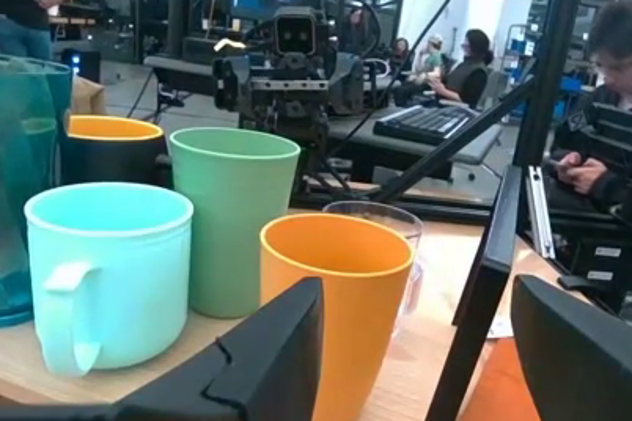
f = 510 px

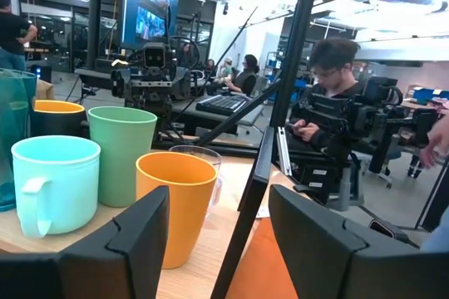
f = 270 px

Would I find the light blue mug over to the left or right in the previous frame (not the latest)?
left
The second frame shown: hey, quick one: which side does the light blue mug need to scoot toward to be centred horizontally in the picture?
right
